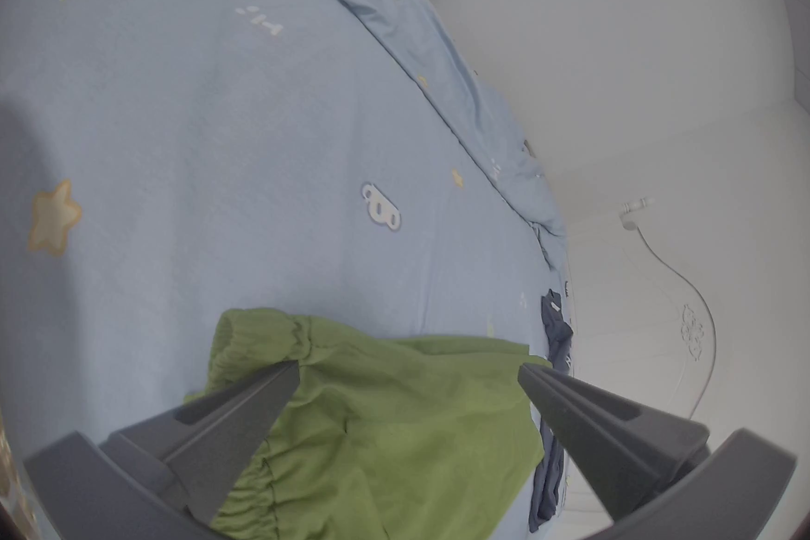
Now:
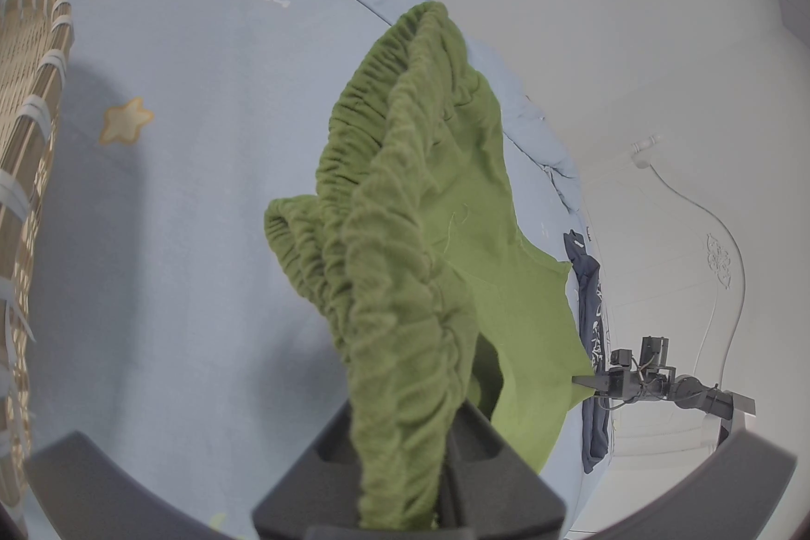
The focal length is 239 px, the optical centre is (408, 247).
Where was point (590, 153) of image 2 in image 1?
[579, 206]
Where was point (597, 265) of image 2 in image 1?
[570, 332]
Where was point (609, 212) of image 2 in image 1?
[590, 269]
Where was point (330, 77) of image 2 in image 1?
[304, 144]
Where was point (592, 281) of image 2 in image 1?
[563, 348]
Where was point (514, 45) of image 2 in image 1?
[522, 88]
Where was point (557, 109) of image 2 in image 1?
[553, 157]
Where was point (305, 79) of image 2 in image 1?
[270, 151]
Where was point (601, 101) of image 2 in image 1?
[598, 155]
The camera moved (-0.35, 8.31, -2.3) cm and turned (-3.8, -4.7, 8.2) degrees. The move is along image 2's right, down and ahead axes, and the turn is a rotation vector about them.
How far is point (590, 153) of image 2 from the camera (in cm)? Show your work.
Same point in image 1: (579, 206)
Lens distortion: too large to triangulate
Estimated depth ~ 115.7 cm
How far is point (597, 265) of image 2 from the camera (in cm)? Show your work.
Same point in image 1: (570, 332)
Lens distortion: too large to triangulate
Estimated depth ~ 57.9 cm
